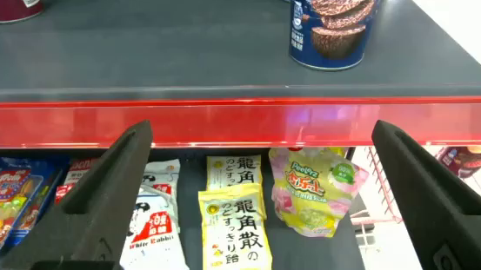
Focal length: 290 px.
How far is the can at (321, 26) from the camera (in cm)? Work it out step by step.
True size ≈ 5.9 cm
Edges: (291, 26), (370, 26)
Size in pixels = 370 - 291 = 79 px
Depth = focal length * true size / size in pixels = 290 * 5.9 / 79 = 21.7 cm
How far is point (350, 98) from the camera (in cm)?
21.4
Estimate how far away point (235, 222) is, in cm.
56.1
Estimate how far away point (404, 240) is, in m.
1.115
